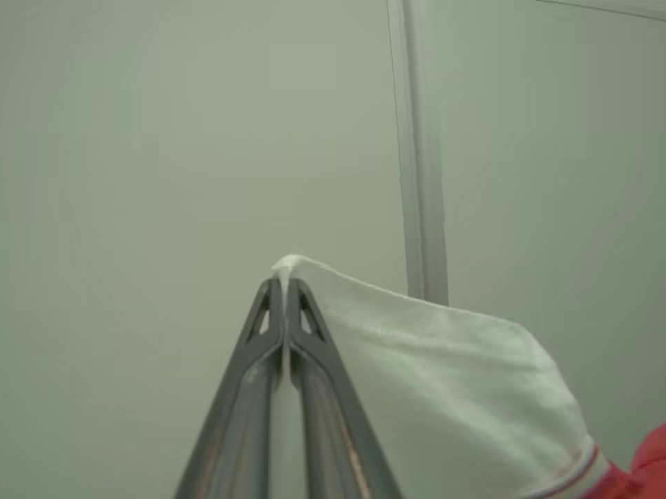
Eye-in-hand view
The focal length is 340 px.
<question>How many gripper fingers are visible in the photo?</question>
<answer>Two fingers</answer>
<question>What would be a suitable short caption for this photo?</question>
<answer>Gripper holding white and red fabric</answer>
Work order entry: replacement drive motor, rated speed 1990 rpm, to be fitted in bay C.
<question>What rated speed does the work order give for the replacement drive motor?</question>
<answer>The rated speed is 1990 rpm.</answer>
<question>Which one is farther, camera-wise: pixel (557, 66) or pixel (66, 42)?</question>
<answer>pixel (557, 66)</answer>
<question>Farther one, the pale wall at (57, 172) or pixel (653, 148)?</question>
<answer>pixel (653, 148)</answer>
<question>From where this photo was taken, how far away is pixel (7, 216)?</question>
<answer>approximately 32.5 cm</answer>
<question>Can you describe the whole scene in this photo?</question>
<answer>A grey gripper pinches the top of a piece of white fabric, which slopes down to the right towards a red part at the corner. Behind it is a plain, pale greenish-grey wall with a vertical strip running down it.</answer>
